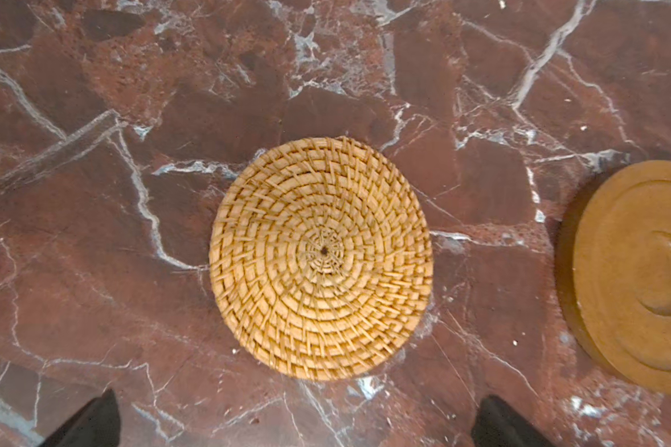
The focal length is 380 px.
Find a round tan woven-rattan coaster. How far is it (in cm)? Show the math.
Pixel: (322, 257)
Edges: (210, 259), (432, 259)
Size in pixels = 432 - 210 = 222 px
Actual size ≈ 10.6 cm
Depth = focal length · actual size / size in pixels = 380 · 10.6 / 222 = 18.1 cm
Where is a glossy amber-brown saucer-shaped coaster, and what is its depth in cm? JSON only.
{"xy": [659, 279], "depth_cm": 20.0}
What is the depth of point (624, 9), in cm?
21.9
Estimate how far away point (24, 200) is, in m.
0.17
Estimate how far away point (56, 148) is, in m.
0.18
